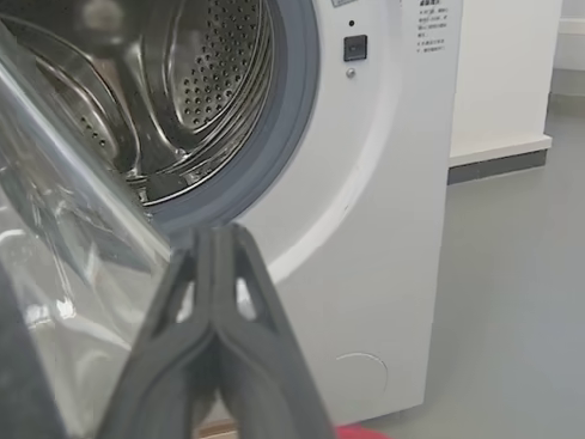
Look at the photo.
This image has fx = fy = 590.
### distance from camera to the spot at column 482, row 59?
4.2 ft

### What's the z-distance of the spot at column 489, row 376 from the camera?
2.8 ft

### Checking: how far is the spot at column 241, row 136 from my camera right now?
1.9 ft

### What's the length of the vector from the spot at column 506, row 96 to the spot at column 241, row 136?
3.1 ft

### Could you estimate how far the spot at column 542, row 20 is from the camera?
4.2 ft

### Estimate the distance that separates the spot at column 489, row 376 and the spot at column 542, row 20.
2.7 ft

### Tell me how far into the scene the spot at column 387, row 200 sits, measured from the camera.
1.9 ft

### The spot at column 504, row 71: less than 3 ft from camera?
no

